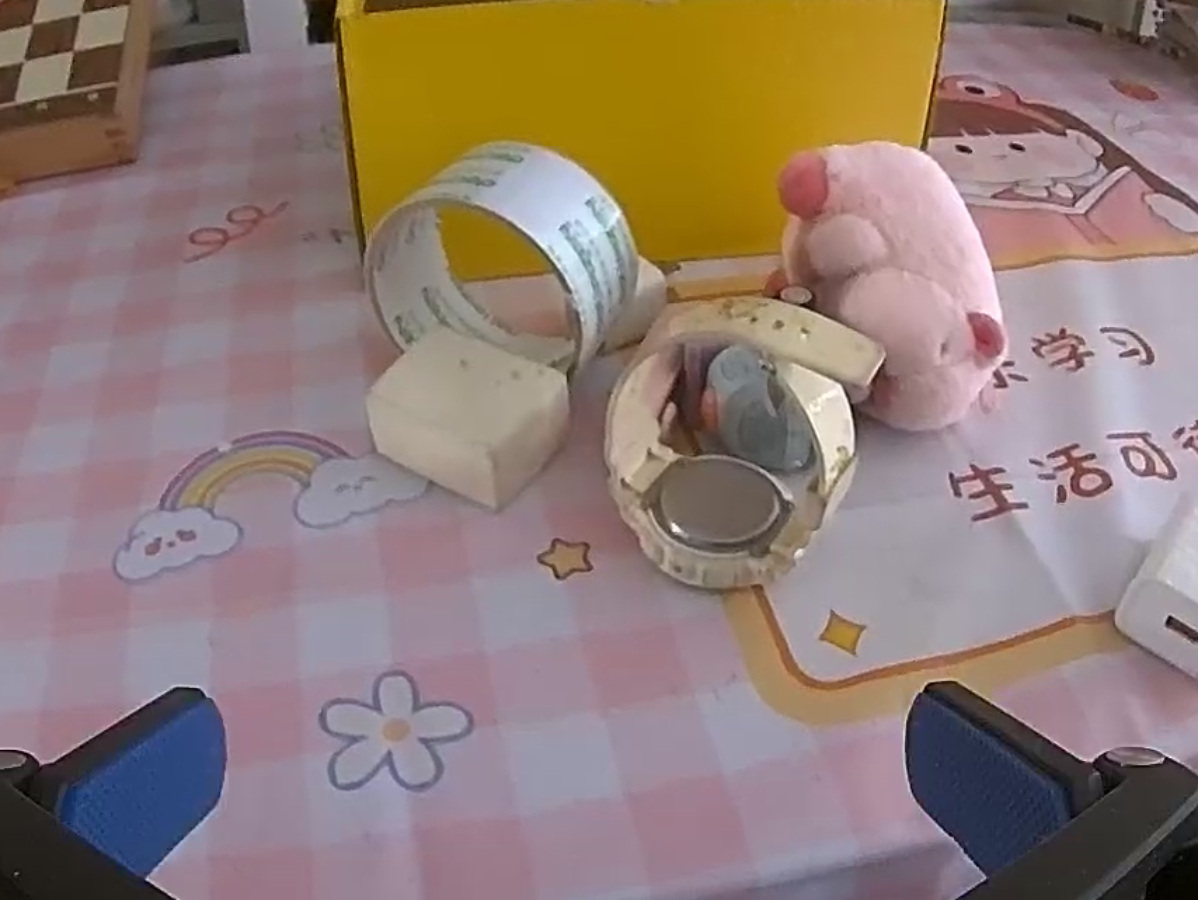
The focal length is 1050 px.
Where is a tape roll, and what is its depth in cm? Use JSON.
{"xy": [537, 191], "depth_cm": 32.0}
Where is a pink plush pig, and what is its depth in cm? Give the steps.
Position in the image: (881, 235)
Opposite edges: (816, 150), (977, 397)
Apparent size = √((977 - 816)² + (397 - 150)²) = 295 px
True size ≈ 9.9 cm
Distance = focal length · true size / apparent size = 1050 · 9.9 / 295 = 35.2 cm
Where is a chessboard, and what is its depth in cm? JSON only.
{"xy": [31, 83], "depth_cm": 49.0}
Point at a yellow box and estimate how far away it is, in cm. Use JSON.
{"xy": [678, 38], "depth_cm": 36.6}
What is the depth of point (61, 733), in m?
0.259
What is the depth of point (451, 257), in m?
0.414
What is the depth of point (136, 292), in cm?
42.5
